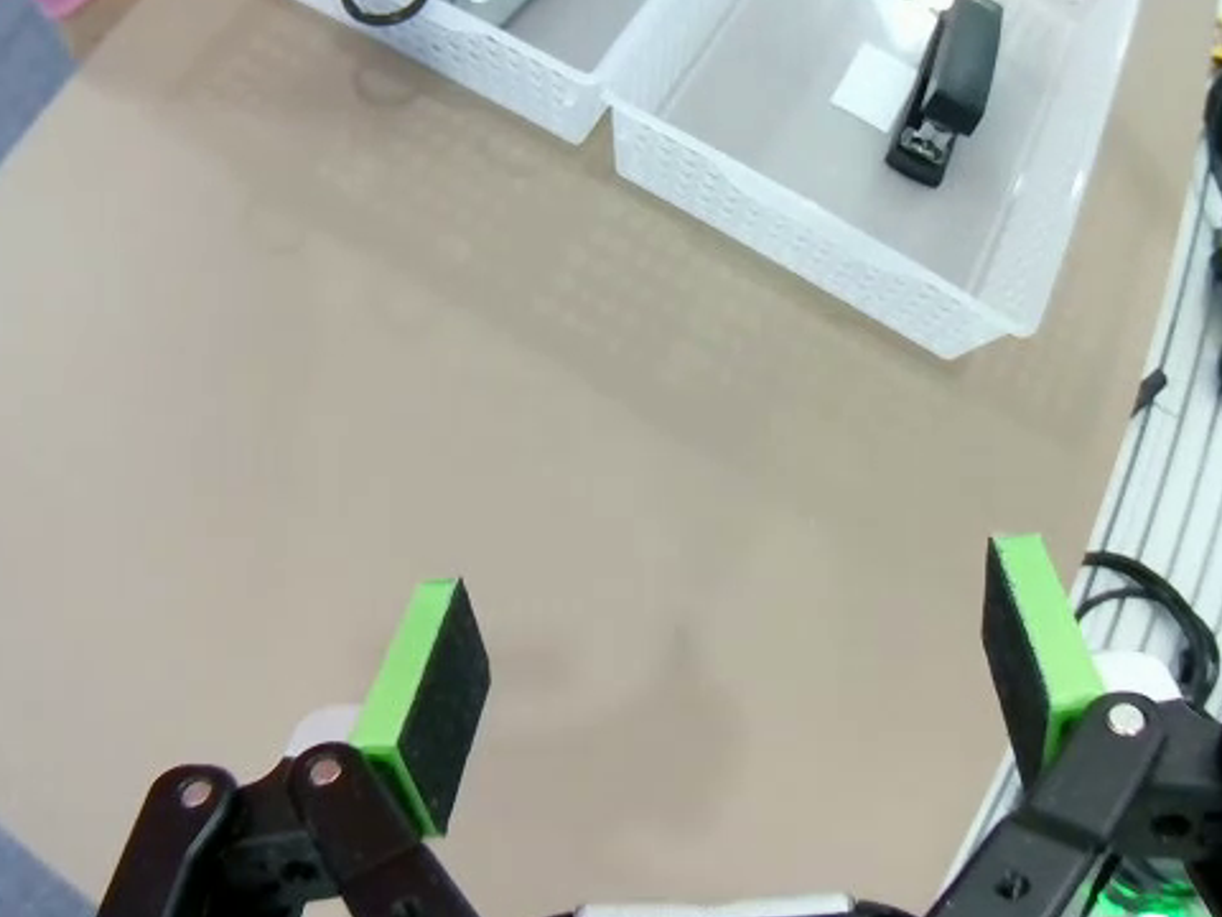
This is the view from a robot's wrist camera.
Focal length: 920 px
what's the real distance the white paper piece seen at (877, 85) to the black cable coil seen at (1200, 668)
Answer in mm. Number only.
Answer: 446
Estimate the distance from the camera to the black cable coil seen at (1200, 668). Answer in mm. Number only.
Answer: 521
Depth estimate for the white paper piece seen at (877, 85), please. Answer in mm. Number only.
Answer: 489
